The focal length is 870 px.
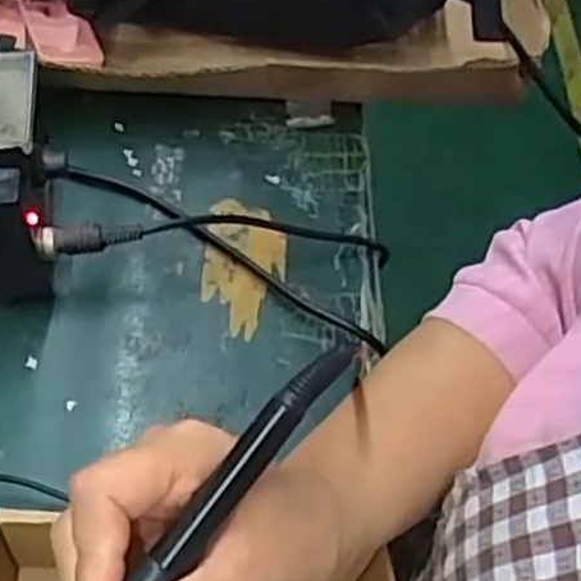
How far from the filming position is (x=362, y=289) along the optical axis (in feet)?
1.749

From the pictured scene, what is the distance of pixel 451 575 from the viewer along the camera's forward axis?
323 mm

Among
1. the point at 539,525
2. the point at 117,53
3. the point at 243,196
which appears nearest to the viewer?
the point at 539,525

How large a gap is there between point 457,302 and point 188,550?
0.677 ft

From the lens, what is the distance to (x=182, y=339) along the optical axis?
1.640ft

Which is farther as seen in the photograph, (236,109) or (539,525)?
(236,109)

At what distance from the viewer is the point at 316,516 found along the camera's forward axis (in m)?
0.316

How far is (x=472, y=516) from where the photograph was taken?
321mm

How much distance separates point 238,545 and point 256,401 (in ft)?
0.661

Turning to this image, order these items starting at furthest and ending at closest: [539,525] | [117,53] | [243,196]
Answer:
[117,53] → [243,196] → [539,525]

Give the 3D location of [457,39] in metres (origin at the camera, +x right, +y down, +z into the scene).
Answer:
(0.120, -0.184, 0.661)

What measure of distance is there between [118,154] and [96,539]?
1.164ft

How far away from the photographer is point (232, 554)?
10.98 inches

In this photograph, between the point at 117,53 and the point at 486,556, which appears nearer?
the point at 486,556

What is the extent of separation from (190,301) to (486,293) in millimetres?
181

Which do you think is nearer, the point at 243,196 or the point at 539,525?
the point at 539,525

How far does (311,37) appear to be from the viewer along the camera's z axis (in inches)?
25.15

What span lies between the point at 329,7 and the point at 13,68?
25.1 centimetres

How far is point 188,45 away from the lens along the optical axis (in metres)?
0.630

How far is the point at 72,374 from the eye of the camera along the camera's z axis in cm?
48.2

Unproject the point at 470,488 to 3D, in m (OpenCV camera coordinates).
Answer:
(0.067, 0.075, 0.332)

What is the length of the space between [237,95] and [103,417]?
0.257 metres

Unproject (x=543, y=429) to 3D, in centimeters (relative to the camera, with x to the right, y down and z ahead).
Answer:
(8.8, 4.9, 31.2)
